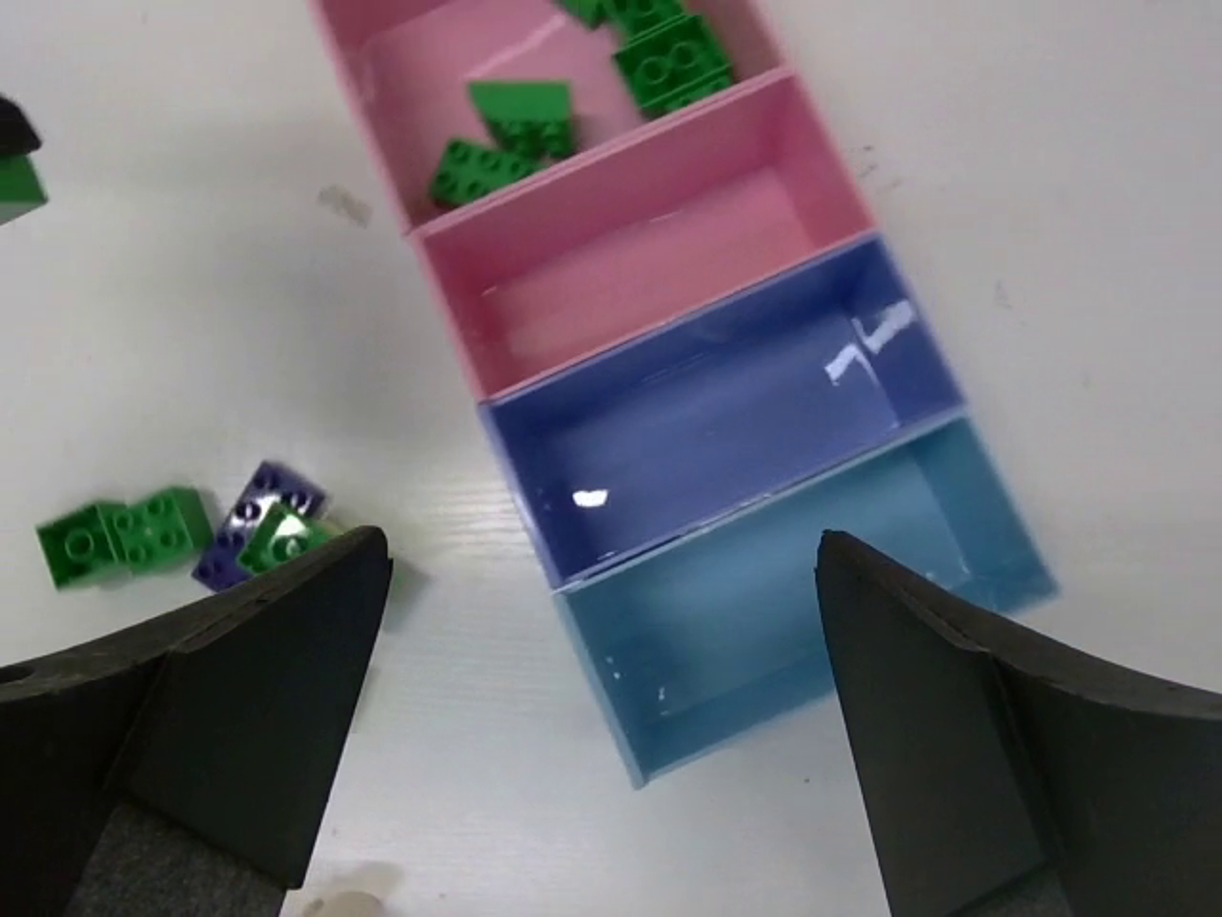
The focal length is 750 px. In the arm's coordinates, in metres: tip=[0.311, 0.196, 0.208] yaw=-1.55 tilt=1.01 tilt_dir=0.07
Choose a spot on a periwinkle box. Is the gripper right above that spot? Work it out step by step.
Periwinkle box: pixel (764, 459)
Spot straight below the gripper: (643, 553)
Offset right in the image: about 0.051 m
Offset up in the image: about 0.043 m
Image right, in the arm's axes = (cos(yaw), sin(yaw)) = (cos(-1.55), sin(-1.55)) = (0.021, -1.000)
Image up, in the arm's axes = (-sin(yaw), cos(yaw)) = (1.000, 0.021)
Move = offset right * image right + offset up * image up = 0.051 * (0.021, -1.000) + 0.043 * (1.000, 0.021) = (0.044, -0.050) m
Target = tip + move = (0.311, 0.196) + (0.044, -0.050) = (0.355, 0.146) m
Length of the move = sqrt(0.044^2 + (-0.050)^2) = 0.067 m
Lined up (within 0.02 m)? 0.067 >= 0.02, so no
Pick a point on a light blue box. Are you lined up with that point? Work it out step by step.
Light blue box: pixel (764, 650)
Spot straight below the gripper: (643, 553)
Offset right in the image: about 0.050 m
Offset up in the image: about -0.042 m
Image right, in the arm's axes = (cos(yaw), sin(yaw)) = (cos(-1.55), sin(-1.55)) = (0.021, -1.000)
Image up, in the arm's axes = (-sin(yaw), cos(yaw)) = (1.000, 0.021)
Move = offset right * image right + offset up * image up = 0.050 * (0.021, -1.000) + (-0.042) * (1.000, 0.021) = (-0.041, -0.051) m
Target = tip + move = (0.311, 0.196) + (-0.041, -0.051) = (0.270, 0.145) m
Length of the move = sqrt((-0.041)^2 + (-0.051)^2) = 0.065 m
Lined up (within 0.02 m)? 0.065 >= 0.02, so no
